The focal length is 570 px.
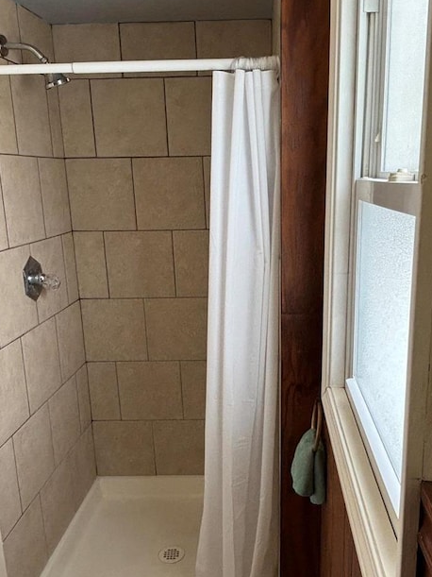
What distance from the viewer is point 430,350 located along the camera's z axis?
0.55 meters

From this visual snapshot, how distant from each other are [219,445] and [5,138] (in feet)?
4.13

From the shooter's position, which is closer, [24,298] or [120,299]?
[24,298]

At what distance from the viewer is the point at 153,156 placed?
2499 millimetres

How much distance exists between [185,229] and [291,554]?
1417mm

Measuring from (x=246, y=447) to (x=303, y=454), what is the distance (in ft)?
1.28

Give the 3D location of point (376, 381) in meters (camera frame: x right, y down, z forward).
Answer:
(0.32, 0.18, 1.11)

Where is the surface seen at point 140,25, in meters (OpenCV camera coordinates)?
(-0.31, -1.08, 2.42)

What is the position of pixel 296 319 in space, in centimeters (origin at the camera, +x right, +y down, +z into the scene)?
(23, 9, 159)

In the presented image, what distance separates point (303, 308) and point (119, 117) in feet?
4.45

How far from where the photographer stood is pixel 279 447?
68.9 inches

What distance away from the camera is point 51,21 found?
2.40 m

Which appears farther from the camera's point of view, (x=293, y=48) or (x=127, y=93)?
(x=127, y=93)

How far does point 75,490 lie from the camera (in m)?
2.53

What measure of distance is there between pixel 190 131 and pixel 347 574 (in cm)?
187

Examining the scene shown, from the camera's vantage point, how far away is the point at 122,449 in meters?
2.77

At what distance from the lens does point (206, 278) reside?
2581 mm

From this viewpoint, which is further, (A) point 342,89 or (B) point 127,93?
(B) point 127,93

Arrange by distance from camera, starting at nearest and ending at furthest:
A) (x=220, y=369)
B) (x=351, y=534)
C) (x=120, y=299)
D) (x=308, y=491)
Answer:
1. (x=351, y=534)
2. (x=308, y=491)
3. (x=220, y=369)
4. (x=120, y=299)

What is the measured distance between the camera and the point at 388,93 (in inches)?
43.9

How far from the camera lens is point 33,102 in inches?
87.6

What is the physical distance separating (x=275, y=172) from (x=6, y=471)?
130 cm

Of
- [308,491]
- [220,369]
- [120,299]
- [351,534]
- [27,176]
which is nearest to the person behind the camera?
[351,534]
